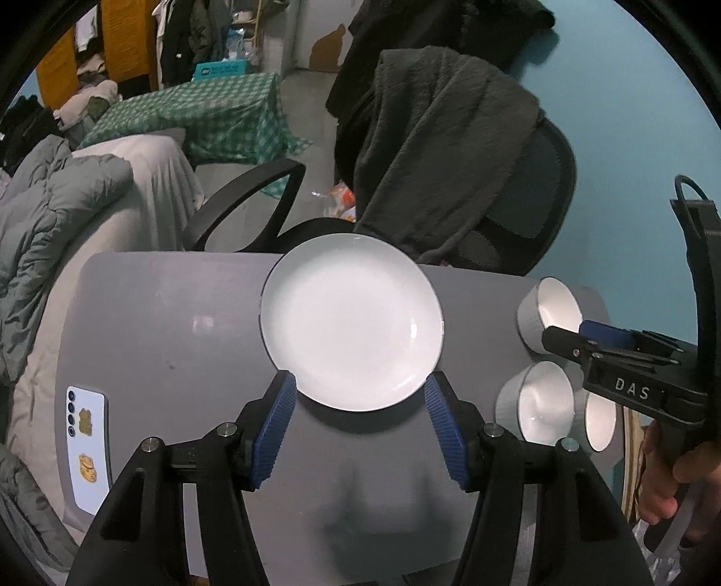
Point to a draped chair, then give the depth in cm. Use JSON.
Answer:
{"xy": [451, 148], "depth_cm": 38.0}

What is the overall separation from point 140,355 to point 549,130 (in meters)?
0.633

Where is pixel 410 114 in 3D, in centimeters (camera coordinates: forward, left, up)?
(37.0, -8.4, 31.1)

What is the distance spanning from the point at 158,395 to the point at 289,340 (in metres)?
0.145

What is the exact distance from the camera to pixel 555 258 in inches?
23.53

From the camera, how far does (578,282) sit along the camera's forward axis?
1.717 feet

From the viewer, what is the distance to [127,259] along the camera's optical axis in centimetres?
23.9

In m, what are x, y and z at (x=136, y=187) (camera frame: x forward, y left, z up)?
(0.542, 0.633, 0.332)

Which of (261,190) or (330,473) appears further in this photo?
(261,190)

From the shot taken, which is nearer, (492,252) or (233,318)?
(233,318)

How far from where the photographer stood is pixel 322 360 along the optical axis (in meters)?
0.245

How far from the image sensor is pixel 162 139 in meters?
0.658

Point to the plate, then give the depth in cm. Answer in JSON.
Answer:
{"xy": [351, 322], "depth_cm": 26.6}

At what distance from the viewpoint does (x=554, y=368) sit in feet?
0.852

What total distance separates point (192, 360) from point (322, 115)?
183.8 cm

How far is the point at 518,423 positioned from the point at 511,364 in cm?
9.7

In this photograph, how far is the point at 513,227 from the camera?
16.51 inches

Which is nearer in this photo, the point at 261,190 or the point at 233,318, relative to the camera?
the point at 233,318

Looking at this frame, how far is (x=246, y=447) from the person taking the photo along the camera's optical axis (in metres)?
0.069
